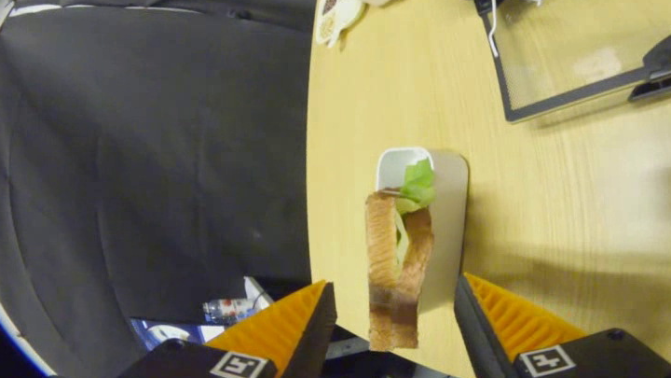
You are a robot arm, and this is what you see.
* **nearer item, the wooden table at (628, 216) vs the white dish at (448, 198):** The wooden table
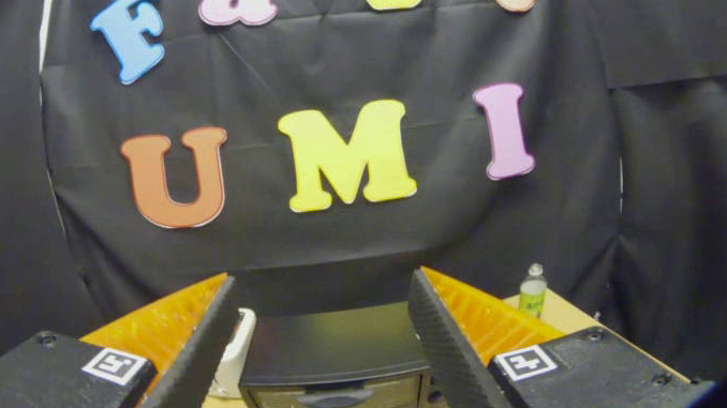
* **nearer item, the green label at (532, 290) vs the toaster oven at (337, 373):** The toaster oven
